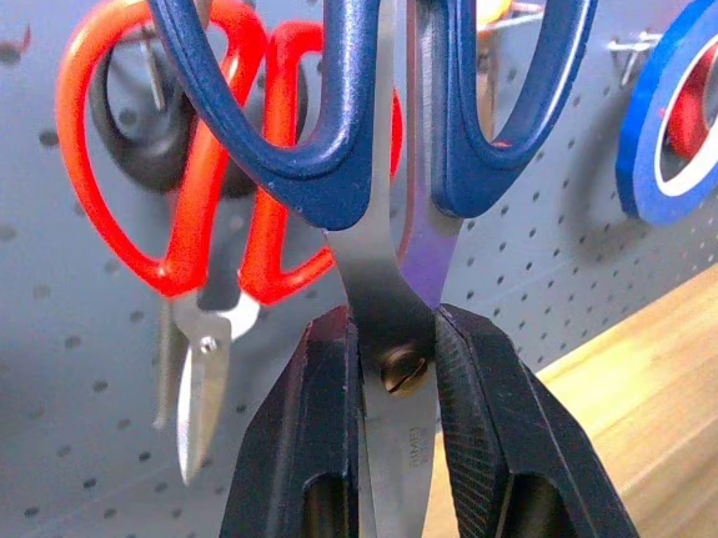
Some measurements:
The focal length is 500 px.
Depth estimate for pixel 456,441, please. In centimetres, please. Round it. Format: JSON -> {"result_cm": 8}
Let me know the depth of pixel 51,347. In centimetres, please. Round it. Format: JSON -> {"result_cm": 19}
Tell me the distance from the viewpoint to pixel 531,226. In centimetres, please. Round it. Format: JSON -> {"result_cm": 31}
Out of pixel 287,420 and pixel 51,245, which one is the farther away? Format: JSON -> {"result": "pixel 51,245"}
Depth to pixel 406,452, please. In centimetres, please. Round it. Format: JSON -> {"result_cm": 10}
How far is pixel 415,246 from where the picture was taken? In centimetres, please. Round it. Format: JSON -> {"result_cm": 9}
